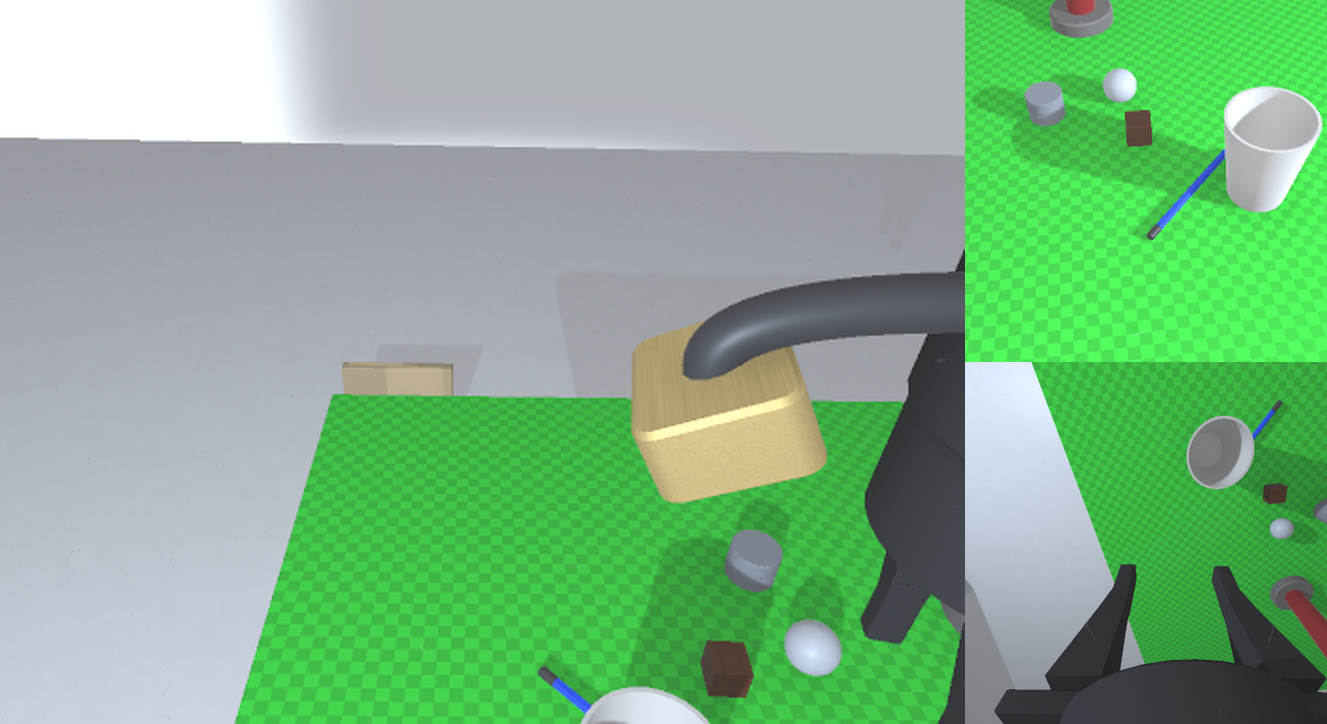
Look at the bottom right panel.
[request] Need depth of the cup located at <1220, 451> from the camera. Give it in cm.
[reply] Around 32.9cm
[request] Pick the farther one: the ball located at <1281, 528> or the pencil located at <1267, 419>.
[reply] The ball
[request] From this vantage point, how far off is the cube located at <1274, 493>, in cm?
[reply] Around 32.8cm
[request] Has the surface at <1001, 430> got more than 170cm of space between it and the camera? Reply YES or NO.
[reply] NO
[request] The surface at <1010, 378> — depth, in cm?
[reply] Around 107.8cm
